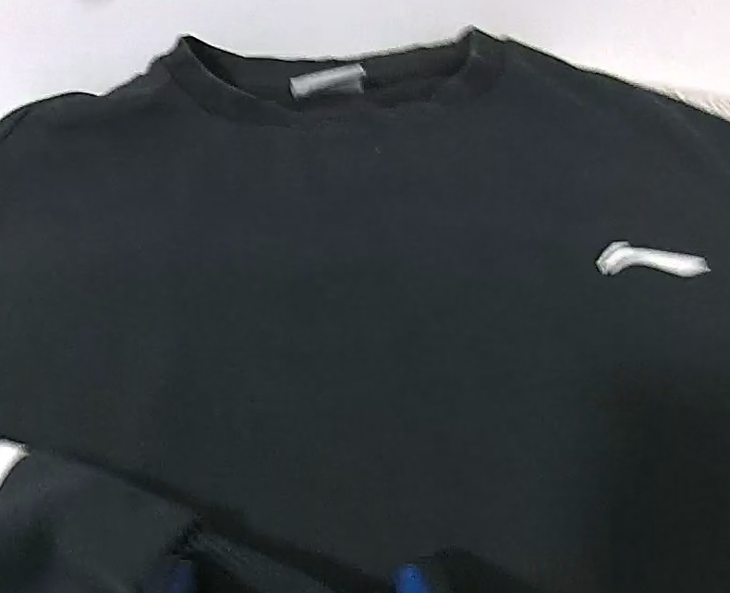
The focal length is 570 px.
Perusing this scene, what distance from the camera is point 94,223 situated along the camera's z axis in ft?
0.72

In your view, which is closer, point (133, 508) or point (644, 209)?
point (133, 508)

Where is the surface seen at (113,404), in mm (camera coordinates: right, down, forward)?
(-74, 30, 155)

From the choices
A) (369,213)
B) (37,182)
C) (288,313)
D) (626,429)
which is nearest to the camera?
(626,429)

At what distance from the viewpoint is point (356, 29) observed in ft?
1.12

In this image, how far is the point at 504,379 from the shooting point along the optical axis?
6.20 inches

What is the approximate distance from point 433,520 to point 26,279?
17.8 cm

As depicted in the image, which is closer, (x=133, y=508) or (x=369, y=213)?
(x=133, y=508)

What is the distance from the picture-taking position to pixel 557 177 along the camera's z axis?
224 millimetres

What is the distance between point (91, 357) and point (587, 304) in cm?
16.0

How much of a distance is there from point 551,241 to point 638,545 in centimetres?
10.9

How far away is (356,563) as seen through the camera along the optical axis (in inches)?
4.80

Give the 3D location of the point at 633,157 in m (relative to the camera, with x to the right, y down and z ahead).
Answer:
(0.122, -0.069, 0.238)

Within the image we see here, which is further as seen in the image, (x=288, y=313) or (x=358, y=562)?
(x=288, y=313)

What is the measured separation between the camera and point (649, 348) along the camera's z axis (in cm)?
16.2

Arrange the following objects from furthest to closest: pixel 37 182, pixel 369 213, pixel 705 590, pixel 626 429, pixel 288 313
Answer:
pixel 37 182, pixel 369 213, pixel 288 313, pixel 626 429, pixel 705 590

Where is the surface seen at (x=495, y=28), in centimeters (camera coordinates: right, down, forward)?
(8.7, -17.8, 33.9)

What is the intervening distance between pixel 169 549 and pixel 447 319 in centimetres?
10.4

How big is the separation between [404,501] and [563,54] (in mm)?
330

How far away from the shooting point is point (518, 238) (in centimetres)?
19.8

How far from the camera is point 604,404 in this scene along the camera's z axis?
15.0cm

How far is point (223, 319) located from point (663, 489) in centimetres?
13.8

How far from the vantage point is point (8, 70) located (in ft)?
1.10
